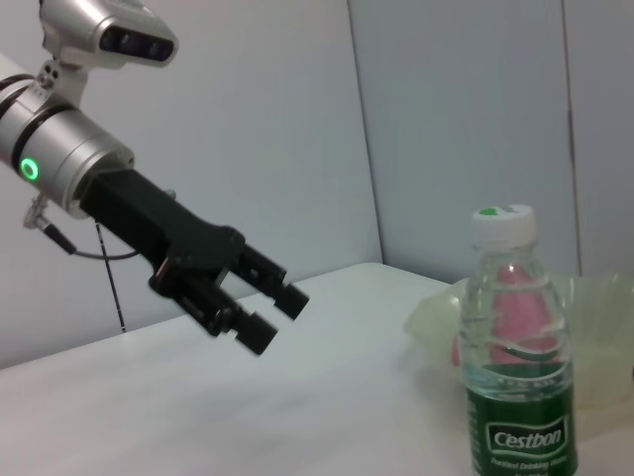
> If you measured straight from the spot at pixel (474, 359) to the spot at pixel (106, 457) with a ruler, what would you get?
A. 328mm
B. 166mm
A
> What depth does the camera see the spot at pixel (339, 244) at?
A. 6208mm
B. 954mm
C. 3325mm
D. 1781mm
B
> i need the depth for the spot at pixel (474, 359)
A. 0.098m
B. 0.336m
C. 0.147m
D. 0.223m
B
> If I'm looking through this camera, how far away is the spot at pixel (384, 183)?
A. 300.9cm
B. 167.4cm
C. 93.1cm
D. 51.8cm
C
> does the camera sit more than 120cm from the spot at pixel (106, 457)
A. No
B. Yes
A
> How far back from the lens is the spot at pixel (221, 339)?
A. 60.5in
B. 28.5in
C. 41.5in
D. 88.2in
B
